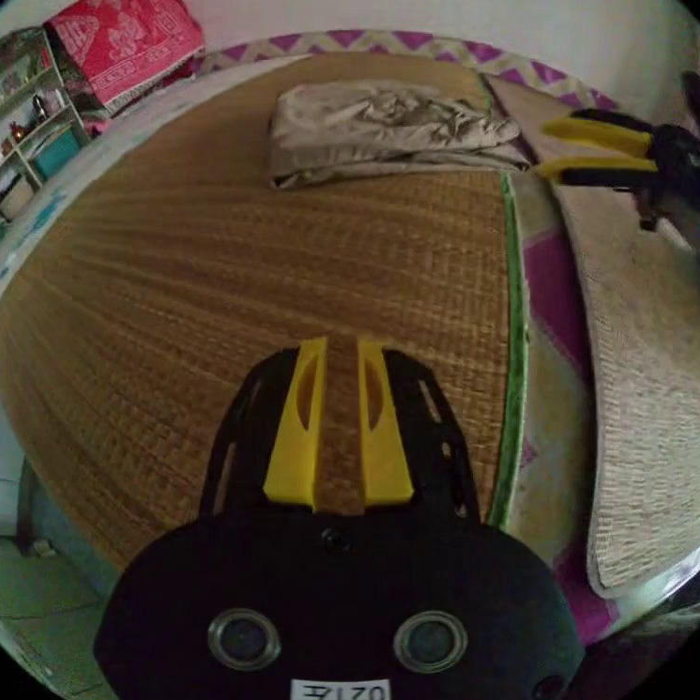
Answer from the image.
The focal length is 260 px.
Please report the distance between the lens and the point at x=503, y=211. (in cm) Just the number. 25.8
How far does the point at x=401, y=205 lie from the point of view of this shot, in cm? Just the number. 26.0
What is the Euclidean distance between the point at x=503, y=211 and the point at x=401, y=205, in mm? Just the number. 128
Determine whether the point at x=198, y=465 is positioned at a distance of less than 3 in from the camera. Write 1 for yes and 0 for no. 0
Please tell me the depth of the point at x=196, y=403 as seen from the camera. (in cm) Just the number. 18.0
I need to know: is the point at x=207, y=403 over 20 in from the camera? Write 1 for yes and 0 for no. 0
